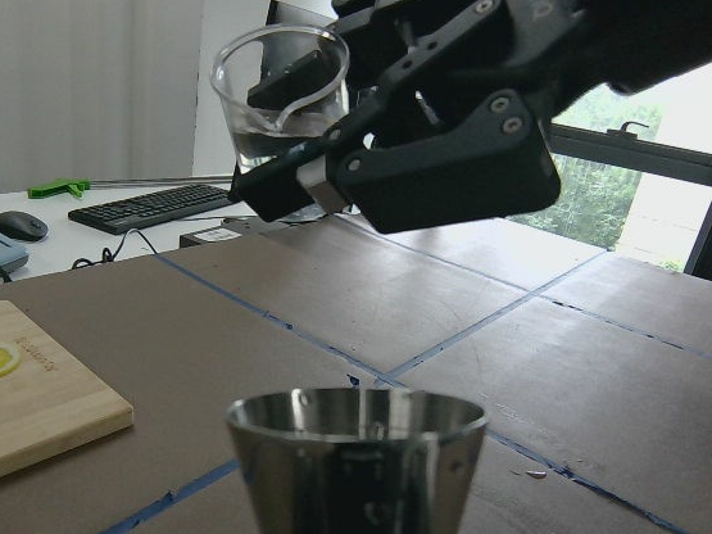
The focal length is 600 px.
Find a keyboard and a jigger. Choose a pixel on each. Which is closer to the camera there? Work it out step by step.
Keyboard: at (152, 209), depth ~ 130.4 cm
Jigger: at (357, 474), depth ~ 12.3 cm
Compare the depths: 12.3 < 130.4
Closer to the camera: jigger
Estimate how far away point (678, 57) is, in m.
0.174
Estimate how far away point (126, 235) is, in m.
1.178
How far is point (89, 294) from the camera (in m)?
0.692
